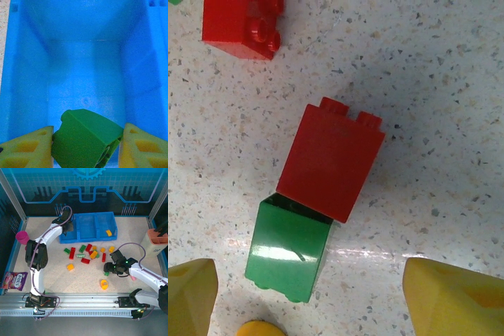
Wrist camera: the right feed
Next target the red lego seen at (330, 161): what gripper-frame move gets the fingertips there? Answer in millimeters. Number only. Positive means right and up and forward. [+8, +29, +28]
